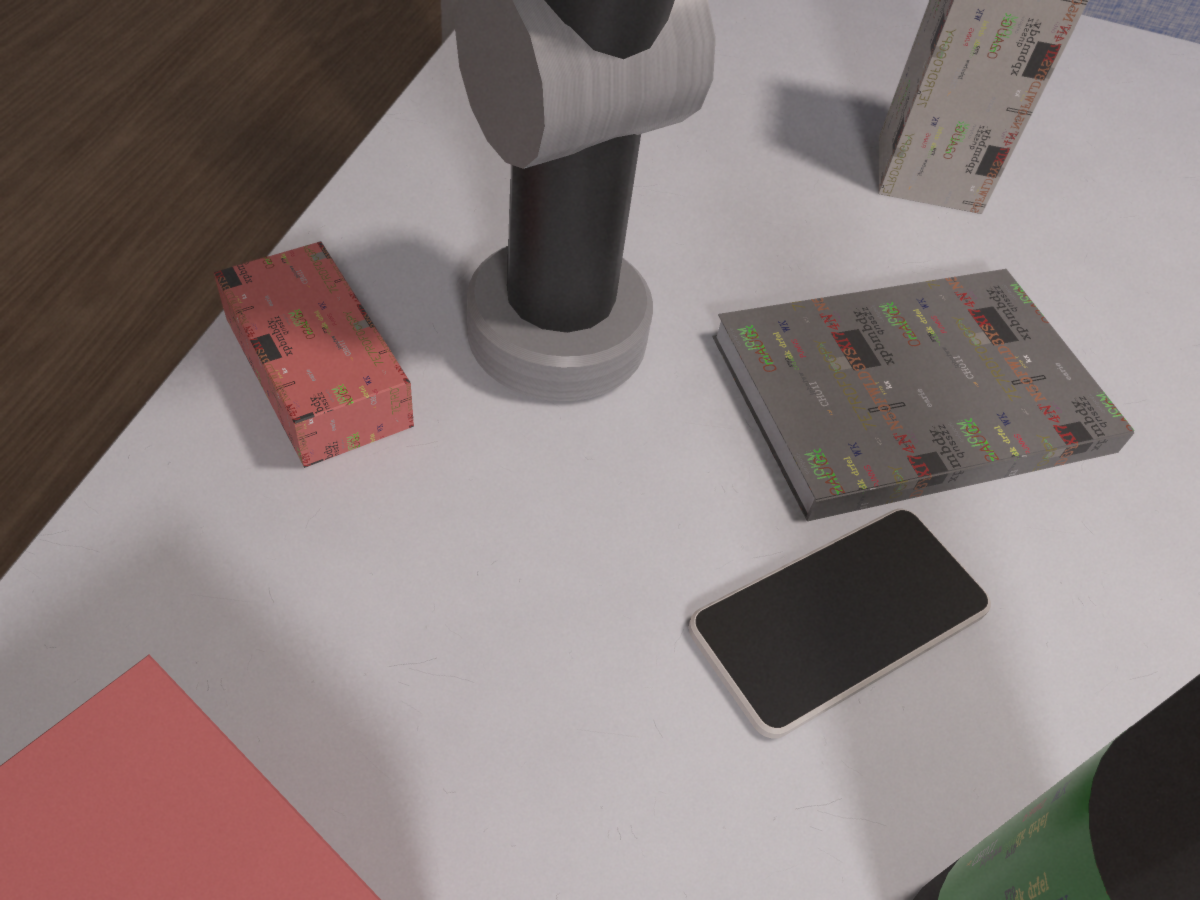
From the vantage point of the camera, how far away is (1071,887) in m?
0.272

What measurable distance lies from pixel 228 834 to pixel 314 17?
8.178 feet

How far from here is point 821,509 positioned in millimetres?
506

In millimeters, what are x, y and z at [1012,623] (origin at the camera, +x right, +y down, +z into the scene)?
(201, 84, 486)

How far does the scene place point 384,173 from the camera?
25.58 inches

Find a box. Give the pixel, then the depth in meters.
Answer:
(315, 352), 0.501 meters

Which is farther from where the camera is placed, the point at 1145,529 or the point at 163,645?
the point at 1145,529

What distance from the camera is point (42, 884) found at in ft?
0.961

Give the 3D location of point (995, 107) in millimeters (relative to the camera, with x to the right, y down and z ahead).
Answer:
(247, -214, 624)

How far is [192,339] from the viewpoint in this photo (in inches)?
69.19

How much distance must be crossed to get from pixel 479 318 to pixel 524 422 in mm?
60

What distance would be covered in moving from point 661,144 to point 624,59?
0.303 m

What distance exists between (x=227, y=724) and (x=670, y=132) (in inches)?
19.40

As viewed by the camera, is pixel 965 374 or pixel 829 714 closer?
pixel 829 714

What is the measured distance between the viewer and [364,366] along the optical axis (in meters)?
0.498

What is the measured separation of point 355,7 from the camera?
2476 millimetres

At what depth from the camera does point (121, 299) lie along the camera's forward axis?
179.9 cm

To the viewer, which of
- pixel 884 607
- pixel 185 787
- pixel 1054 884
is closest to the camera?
pixel 1054 884
